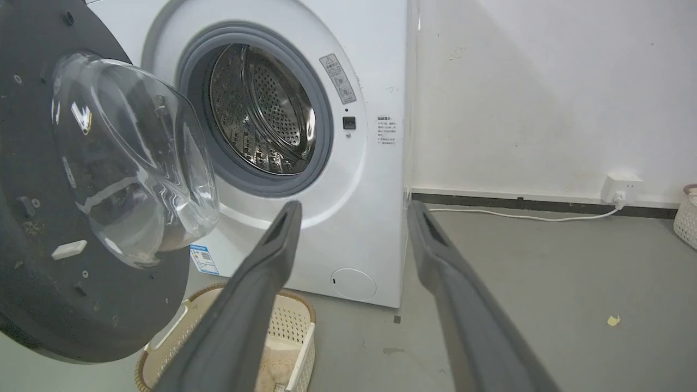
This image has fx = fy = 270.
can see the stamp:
no
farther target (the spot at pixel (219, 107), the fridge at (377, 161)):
not found
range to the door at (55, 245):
214 mm
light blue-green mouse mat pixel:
not visible
